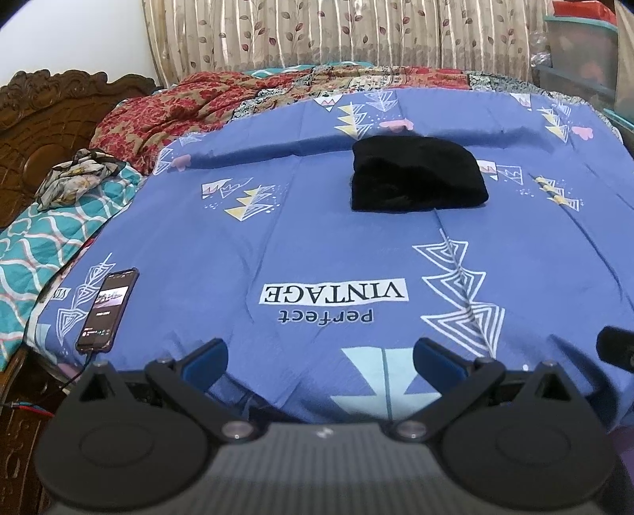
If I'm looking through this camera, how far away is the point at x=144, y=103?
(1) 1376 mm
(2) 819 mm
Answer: (2) 819 mm
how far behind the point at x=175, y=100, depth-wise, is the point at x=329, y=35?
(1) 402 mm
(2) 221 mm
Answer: (2) 221 mm
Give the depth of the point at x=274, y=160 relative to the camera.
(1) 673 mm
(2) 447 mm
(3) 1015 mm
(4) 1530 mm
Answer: (1) 673 mm
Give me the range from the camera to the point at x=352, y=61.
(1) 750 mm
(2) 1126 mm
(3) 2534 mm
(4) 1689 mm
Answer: (2) 1126 mm
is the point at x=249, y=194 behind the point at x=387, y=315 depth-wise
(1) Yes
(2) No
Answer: (1) Yes
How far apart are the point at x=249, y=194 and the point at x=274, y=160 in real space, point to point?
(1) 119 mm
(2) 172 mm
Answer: (2) 172 mm
